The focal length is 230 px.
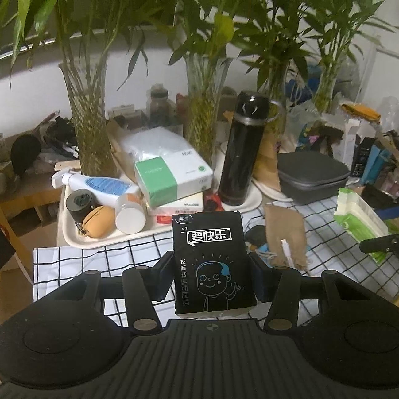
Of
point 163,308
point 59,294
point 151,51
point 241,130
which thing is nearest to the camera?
point 59,294

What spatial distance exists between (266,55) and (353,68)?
1.106 m

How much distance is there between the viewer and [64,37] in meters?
0.276

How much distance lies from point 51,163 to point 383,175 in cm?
101.3

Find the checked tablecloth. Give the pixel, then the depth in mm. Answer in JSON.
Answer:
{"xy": [60, 261], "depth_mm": 339}

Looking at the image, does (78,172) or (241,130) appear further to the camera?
(78,172)

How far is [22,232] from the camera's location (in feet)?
2.130

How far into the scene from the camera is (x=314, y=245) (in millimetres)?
419

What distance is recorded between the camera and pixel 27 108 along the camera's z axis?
72.6cm

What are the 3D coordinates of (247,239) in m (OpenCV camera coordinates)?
(0.086, 0.071, 0.396)

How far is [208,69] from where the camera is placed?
0.416m

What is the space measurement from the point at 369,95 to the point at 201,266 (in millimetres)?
1434

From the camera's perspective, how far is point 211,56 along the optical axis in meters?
0.393

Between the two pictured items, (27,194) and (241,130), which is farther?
(27,194)

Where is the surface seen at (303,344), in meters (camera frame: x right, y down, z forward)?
(0.028, 0.039, 0.047)

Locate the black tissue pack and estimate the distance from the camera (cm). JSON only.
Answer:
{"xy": [212, 261], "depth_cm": 13.6}

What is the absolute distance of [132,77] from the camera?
2.729ft

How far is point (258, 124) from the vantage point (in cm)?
38.5

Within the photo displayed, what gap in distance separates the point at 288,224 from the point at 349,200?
0.615ft
